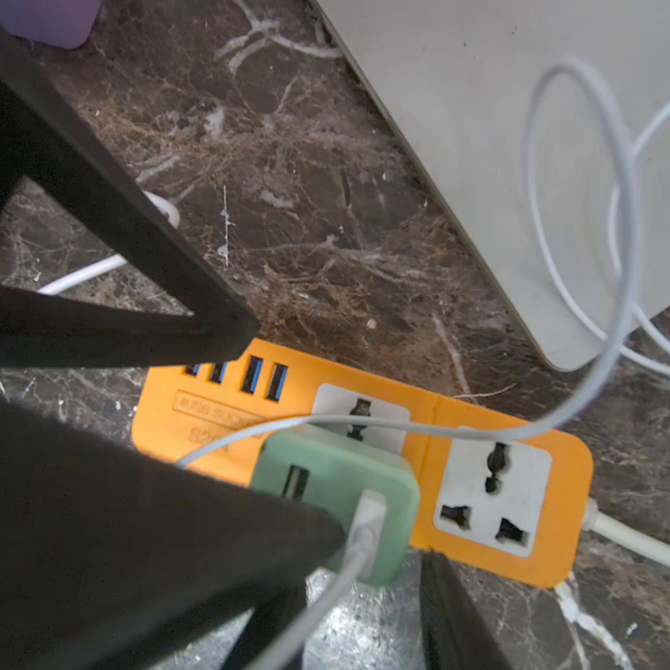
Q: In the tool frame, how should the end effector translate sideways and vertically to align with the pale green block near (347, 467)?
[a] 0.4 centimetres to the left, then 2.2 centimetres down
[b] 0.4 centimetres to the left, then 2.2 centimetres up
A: [b] 0.4 centimetres to the left, then 2.2 centimetres up
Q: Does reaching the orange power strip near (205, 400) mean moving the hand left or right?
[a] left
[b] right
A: [a] left
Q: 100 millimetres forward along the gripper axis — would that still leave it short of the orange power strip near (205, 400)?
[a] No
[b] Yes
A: [a] No
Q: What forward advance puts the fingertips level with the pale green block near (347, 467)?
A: 1.0 centimetres
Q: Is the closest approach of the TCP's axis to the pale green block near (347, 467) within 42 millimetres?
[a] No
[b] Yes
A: [b] Yes
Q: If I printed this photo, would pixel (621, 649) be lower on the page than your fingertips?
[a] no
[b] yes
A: [b] yes
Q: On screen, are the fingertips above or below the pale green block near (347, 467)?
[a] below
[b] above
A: [a] below
